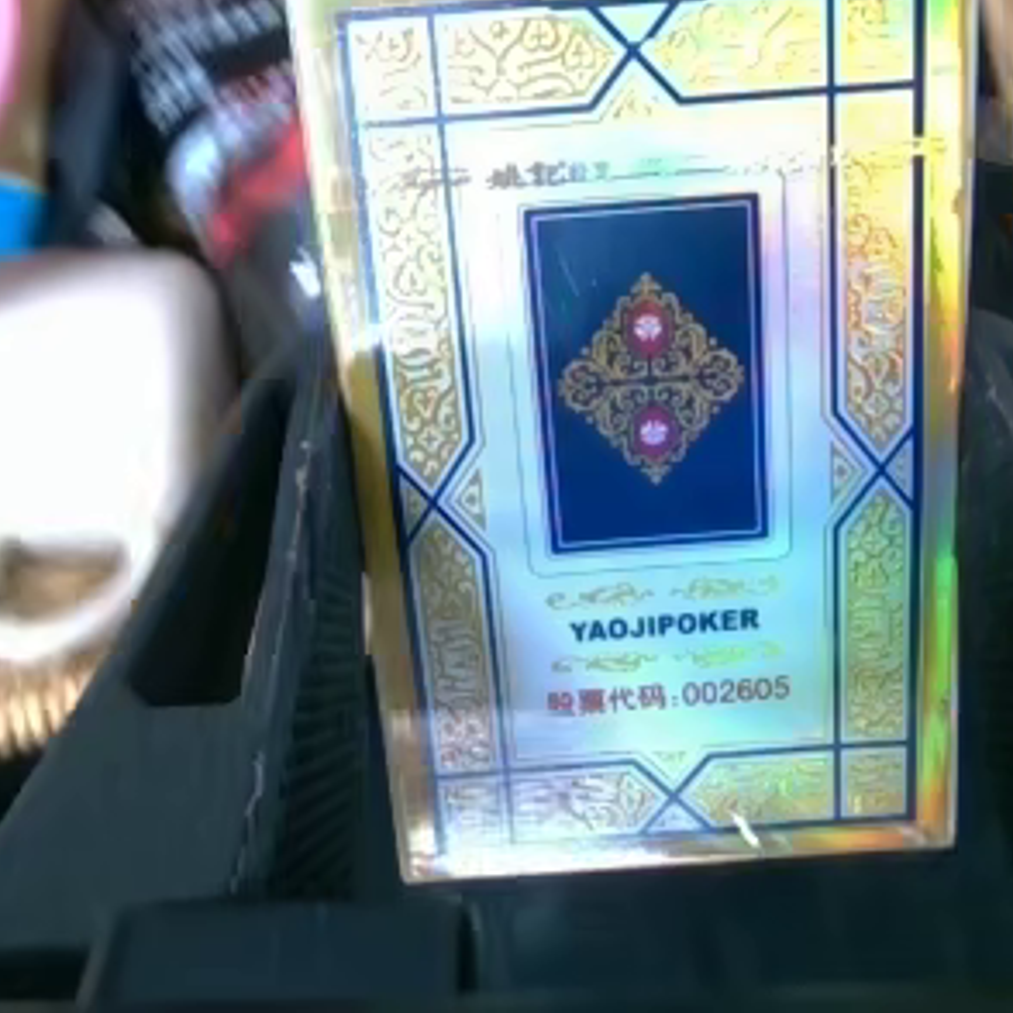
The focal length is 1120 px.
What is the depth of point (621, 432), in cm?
10.1
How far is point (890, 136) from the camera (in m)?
0.092
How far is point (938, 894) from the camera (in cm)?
23.3
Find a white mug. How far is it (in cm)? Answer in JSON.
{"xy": [77, 370], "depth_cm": 17.7}
